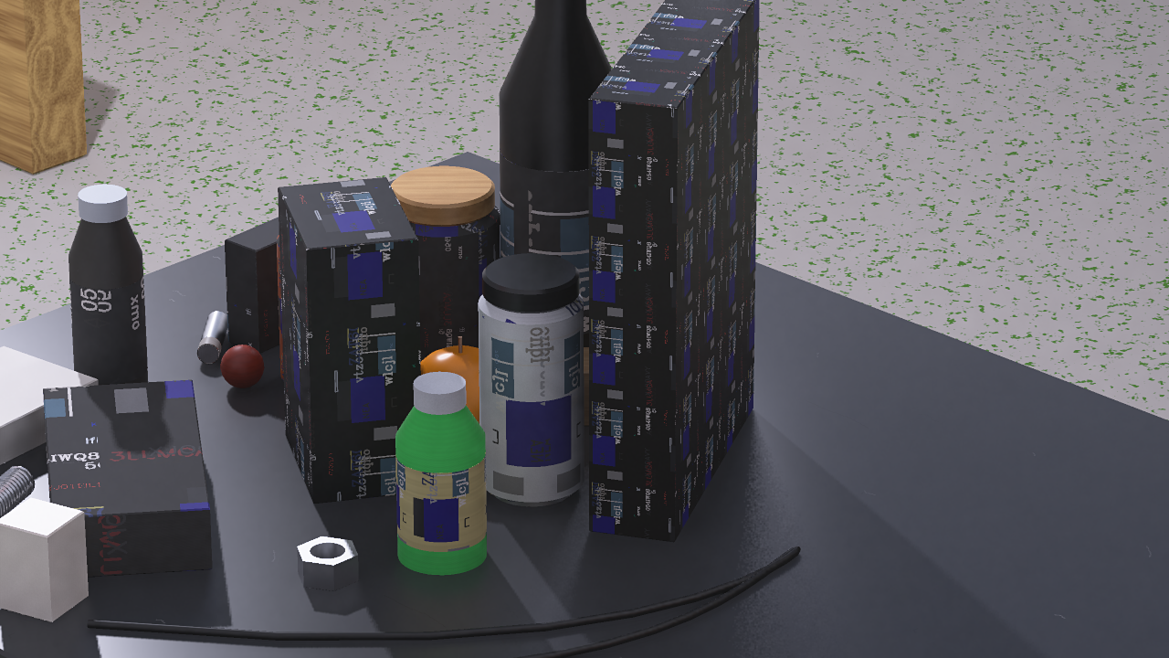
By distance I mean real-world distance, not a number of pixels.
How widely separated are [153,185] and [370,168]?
0.245 metres

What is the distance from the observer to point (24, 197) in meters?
5.210

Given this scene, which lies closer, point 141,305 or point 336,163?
point 141,305

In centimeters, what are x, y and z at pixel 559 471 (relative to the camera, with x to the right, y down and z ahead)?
(-1.5, 8.4, 276.8)

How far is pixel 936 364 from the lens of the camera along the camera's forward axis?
9.710ft

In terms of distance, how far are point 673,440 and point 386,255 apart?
7.82 inches

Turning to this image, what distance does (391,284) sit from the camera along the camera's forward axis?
8.974 ft

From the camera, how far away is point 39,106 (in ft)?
17.198

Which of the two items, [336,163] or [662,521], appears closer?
[662,521]

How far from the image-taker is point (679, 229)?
265.8 cm

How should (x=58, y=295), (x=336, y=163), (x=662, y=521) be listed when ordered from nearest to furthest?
(x=662, y=521) → (x=58, y=295) → (x=336, y=163)

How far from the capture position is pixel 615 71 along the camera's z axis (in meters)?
2.672

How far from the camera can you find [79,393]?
2.830 meters

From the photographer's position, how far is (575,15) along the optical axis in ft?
9.325

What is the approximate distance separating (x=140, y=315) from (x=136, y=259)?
0.038m

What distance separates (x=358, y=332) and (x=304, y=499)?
0.115 m

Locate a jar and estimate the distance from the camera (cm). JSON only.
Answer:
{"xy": [531, 378], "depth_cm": 273.8}

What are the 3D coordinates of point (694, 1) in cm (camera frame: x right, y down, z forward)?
(6.5, -19.4, 277.5)

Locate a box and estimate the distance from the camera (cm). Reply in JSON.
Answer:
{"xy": [347, 333], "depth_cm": 274.2}
